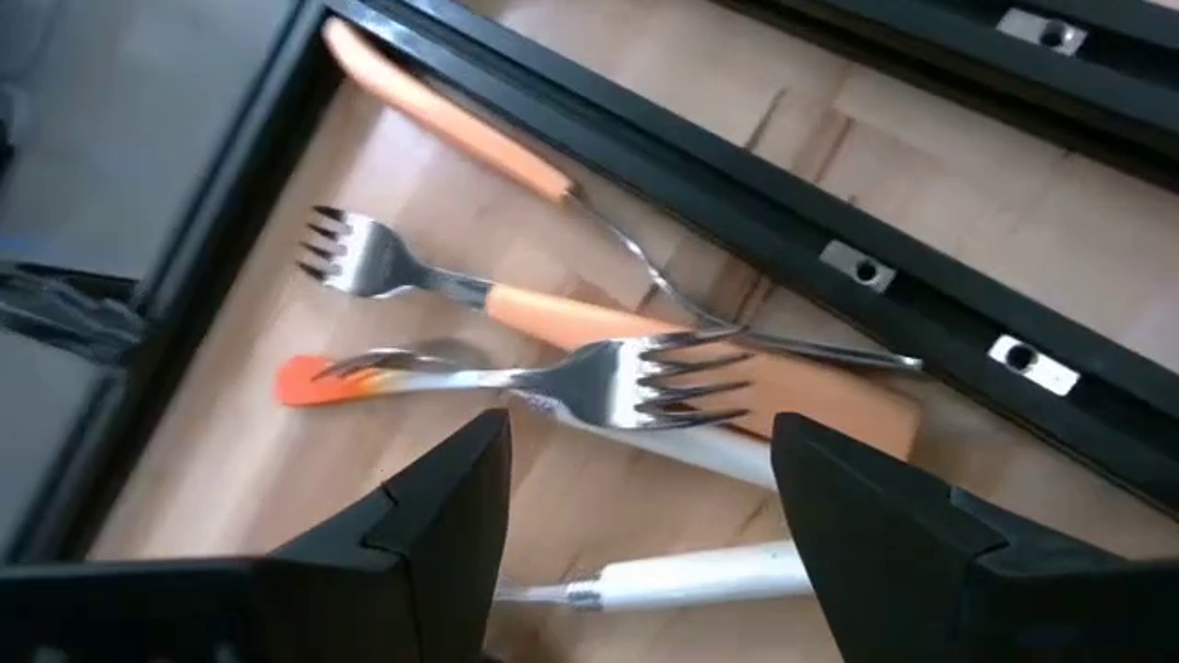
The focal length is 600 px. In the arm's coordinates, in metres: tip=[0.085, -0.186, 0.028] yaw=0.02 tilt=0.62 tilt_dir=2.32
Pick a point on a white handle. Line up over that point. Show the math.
White handle: pixel (700, 575)
Where the gripper would land: (708, 422)
Gap right in the image ≈ -0.003 m
Gap up in the image ≈ -0.036 m
Image right, in the arm's axes = (cos(yaw), sin(yaw)) = (cos(0.02), sin(0.02)) = (1.000, 0.020)
Image up, in the arm's axes = (-sin(yaw), cos(yaw)) = (-0.020, 1.000)
Move = gap right × image right + gap up × image up = -0.003 × (1.000, 0.020) + (-0.036) × (-0.020, 1.000) = (-0.002, -0.036) m
Target = tip + move = (0.085, -0.186) + (-0.002, -0.036) = (0.083, -0.222) m
Length of the move = √((-0.002)² + (-0.036)²) = 0.036 m
Lined up already (within 0.02 m)? 0.036 ≥ 0.02, so no
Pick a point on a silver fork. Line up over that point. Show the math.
Silver fork: pixel (627, 387)
Where the gripper would land: (708, 422)
Gap right in the image ≈ -0.019 m
Gap up in the image ≈ 0.008 m
Image right, in the arm's axes = (cos(yaw), sin(yaw)) = (cos(0.02), sin(0.02)) = (1.000, 0.020)
Image up, in the arm's axes = (-sin(yaw), cos(yaw)) = (-0.020, 1.000)
Move = gap right × image right + gap up × image up = -0.019 × (1.000, 0.020) + 0.008 × (-0.020, 1.000) = (-0.019, 0.008) m
Target = tip + move = (0.085, -0.186) + (-0.019, 0.008) = (0.066, -0.178) m
Length of the move = √((-0.019)² + 0.008²) = 0.021 m
Lined up already (within 0.02 m)? 0.021 ≥ 0.02, so no
